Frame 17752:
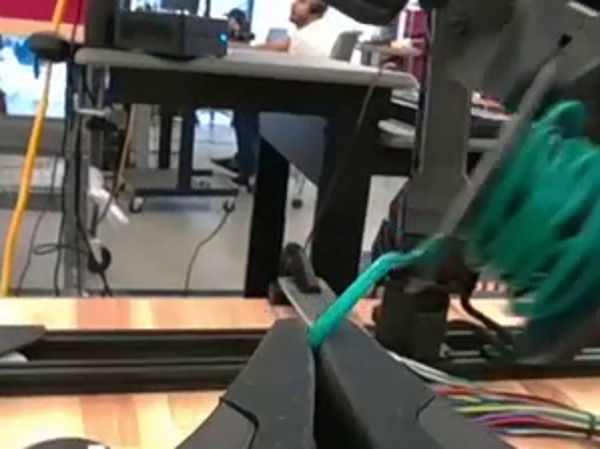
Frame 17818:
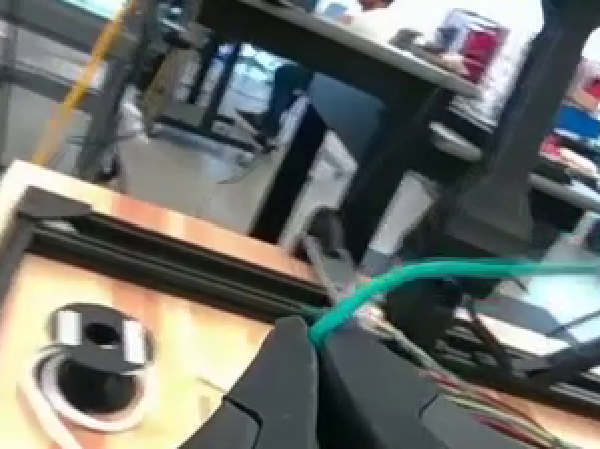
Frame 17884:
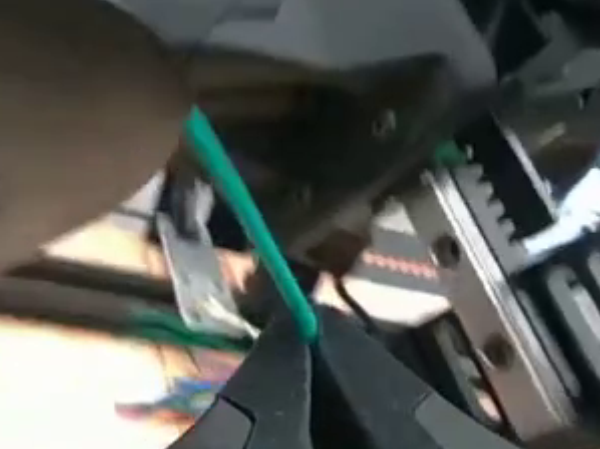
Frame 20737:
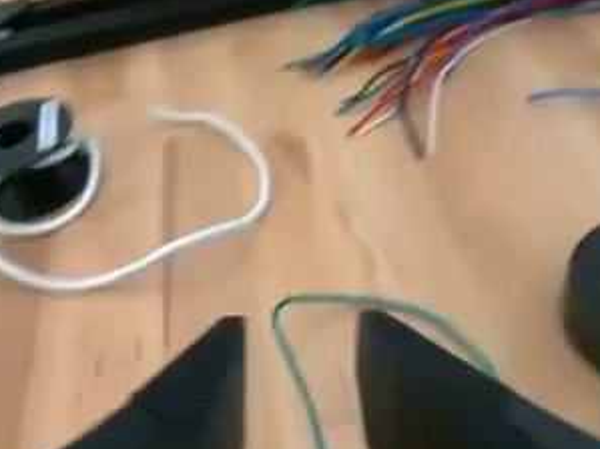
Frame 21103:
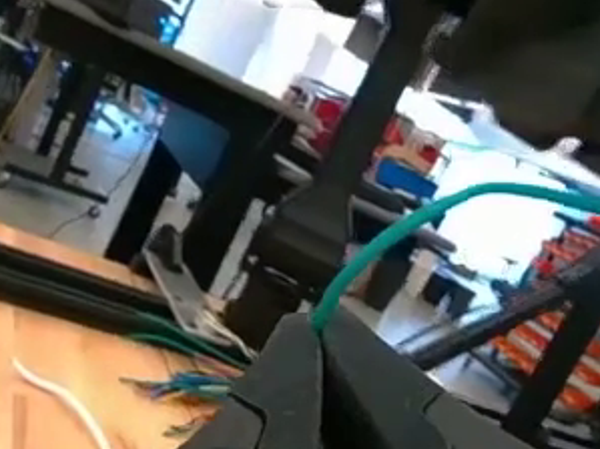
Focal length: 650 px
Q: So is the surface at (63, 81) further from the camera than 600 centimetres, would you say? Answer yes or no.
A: no
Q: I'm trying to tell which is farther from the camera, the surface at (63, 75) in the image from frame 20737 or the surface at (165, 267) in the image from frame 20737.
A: the surface at (63, 75) in the image from frame 20737
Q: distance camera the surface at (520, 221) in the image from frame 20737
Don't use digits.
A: twenty-nine centimetres
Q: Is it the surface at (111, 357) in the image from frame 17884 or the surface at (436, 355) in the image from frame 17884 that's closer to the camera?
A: the surface at (436, 355) in the image from frame 17884
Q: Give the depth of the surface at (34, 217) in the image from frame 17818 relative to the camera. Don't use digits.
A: fifty-one centimetres
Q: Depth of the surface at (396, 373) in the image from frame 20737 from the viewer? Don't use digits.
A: eight centimetres
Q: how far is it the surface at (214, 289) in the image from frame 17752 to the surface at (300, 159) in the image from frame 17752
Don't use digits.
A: one hundred fifty-three centimetres
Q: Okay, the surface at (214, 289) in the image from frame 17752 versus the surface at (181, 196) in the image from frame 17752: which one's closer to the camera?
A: the surface at (214, 289) in the image from frame 17752
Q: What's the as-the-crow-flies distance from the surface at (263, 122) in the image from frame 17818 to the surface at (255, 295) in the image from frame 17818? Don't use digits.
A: three hundred thirty-four centimetres
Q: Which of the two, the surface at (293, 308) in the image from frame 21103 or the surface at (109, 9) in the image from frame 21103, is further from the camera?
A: the surface at (109, 9) in the image from frame 21103
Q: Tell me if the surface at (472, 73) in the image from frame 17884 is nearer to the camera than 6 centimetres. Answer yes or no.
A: no
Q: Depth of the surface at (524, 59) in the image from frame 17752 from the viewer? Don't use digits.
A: eighteen centimetres
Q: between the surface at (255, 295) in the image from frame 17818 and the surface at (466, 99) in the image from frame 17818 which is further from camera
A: the surface at (466, 99) in the image from frame 17818
